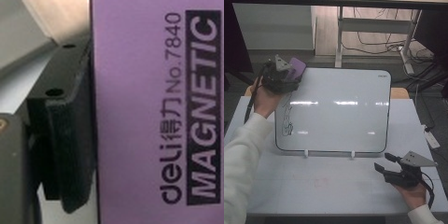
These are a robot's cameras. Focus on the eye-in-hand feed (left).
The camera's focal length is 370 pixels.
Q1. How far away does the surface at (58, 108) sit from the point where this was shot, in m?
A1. The camera is 0.079 meters from the surface at (58, 108).

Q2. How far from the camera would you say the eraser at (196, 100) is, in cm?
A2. About 9.5 centimeters from the camera.

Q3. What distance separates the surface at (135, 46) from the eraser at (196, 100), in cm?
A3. Straight line: 2.1 centimeters.

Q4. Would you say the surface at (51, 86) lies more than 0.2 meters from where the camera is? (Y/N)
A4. N.

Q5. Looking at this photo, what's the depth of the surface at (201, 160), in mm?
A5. The camera is 97 millimeters from the surface at (201, 160).

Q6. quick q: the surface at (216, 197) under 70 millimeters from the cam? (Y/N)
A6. N.

